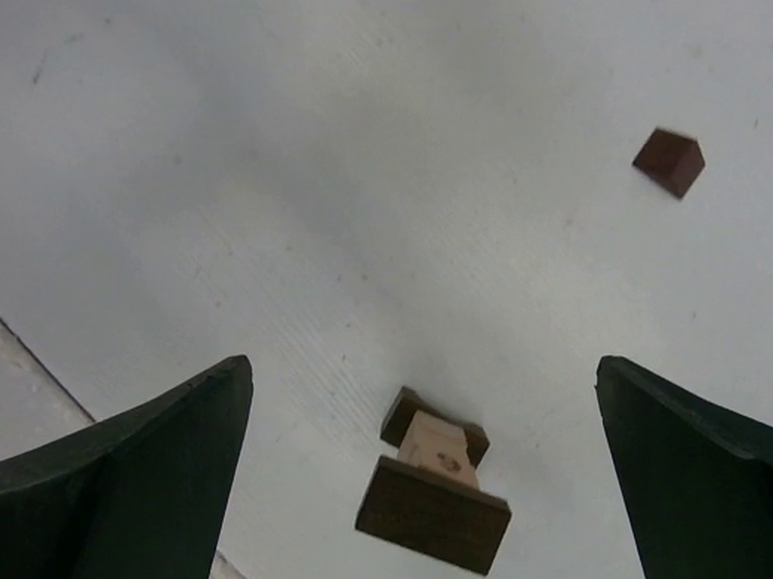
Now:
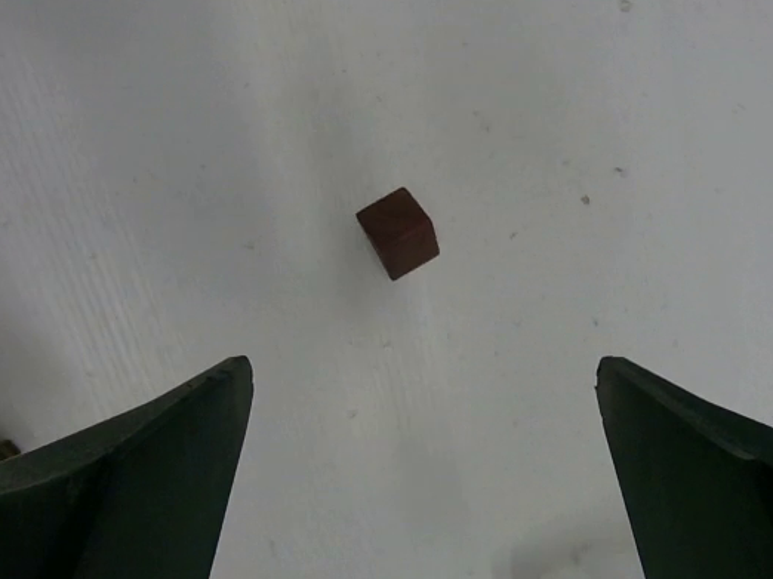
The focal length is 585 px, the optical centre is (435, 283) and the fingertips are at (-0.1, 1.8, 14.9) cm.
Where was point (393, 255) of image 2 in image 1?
[677, 179]
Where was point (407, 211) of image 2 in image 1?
[671, 143]
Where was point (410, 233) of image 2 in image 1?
[684, 157]
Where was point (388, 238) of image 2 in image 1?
[669, 168]
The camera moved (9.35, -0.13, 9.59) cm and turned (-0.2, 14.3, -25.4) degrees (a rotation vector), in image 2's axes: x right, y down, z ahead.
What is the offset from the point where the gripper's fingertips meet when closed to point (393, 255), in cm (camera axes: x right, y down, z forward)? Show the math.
Match in image 1: (677, 179)
Lens distortion: small
Corrected for the turn = (677, 179) rotated by (0.2, -14.3, 25.4) degrees = (543, 260)
Disparity in x = 543 - 393 = 150 px
Pixels from centre = 543 - 435 = 108 px
Depth = (focal length * move right - pixels from centre * move ahead) / disparity = (585 * 9.35 - 108 * 9.59) / 150 = (5469.75 - 1035.72) / 150 = 4434.03 / 150 = 29.6 cm
Right of the camera = (x - centre x) * depth / focal length = (393 - 435) * 29.6 / 585 = -2.1 cm
Down from the camera = (y - centre y) * depth / focal length = (255 - 283) * 29.6 / 585 = -1.4 cm
Offset = (right, down, depth) - fingertips = (-2.1, -1.4, 29.6) - (-0.1, 1.8, 14.9) = (-2.0, -3.2, 14.7) cm
Would the fingertips close on that exact spot? no
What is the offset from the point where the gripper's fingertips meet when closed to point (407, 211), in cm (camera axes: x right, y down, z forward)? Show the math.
Match in image 1: (671, 143)
Lens distortion: small
Corrected for the turn = (671, 143) rotated by (0.2, -14.3, 25.4) degrees = (552, 227)
Disparity in x = 552 - 407 = 145 px
Pixels from centre = 552 - 435 = 117 px
Depth = (focal length * move right - pixels from centre * move ahead) / disparity = (585 * 9.35 - 117 * 9.59) / 145 = (5469.75 - 1122.03) / 145 = 4347.72 / 145 = 30.0 cm
Right of the camera = (x - centre x) * depth / focal length = (407 - 435) * 30.0 / 585 = -1.4 cm
Down from the camera = (y - centre y) * depth / focal length = (211 - 283) * 30.0 / 585 = -3.7 cm
Offset = (right, down, depth) - fingertips = (-1.4, -3.7, 30.0) - (-0.1, 1.8, 14.9) = (-1.3, -5.5, 15.1) cm
Would the fingertips close on that exact spot? no
